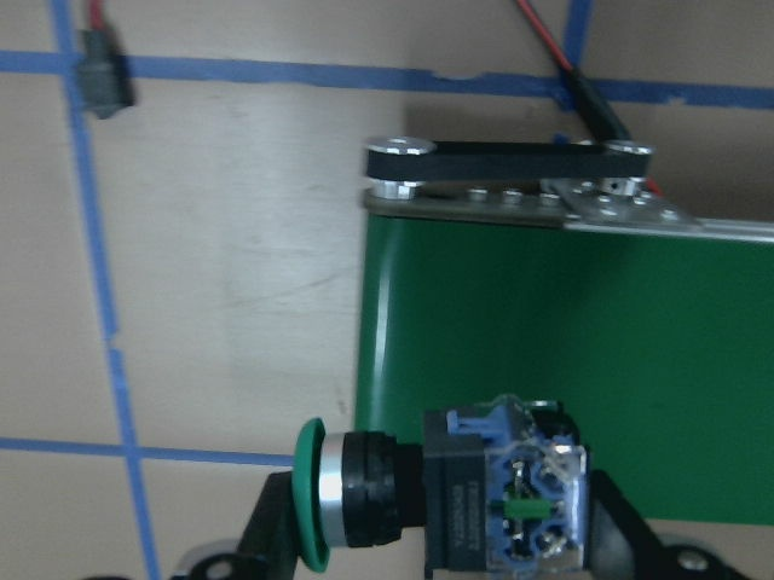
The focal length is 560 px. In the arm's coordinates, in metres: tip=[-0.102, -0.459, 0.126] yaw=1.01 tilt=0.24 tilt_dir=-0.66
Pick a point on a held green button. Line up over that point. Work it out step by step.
Held green button: pixel (448, 500)
Spot straight below the gripper: (433, 493)
Offset right in the picture ≈ 0.002 m
Offset up in the picture ≈ 0.018 m
Picture right, in the arm's axes = (cos(yaw), sin(yaw)) = (cos(1.01), sin(1.01)) = (0.532, 0.847)
Picture up, in the arm's axes = (-sin(yaw), cos(yaw)) = (-0.847, 0.532)
Move = offset right × picture right + offset up × picture up = 0.002 × (0.532, 0.847) + 0.018 × (-0.847, 0.532) = (-0.014, 0.011) m
Goal = tip + move = (-0.102, -0.459) + (-0.014, 0.011) = (-0.116, -0.448) m
Length of the move = √((-0.014)² + 0.011²) = 0.018 m
Lined up to begin with (within 0.02 m)? 0.018 < 0.02, so yes
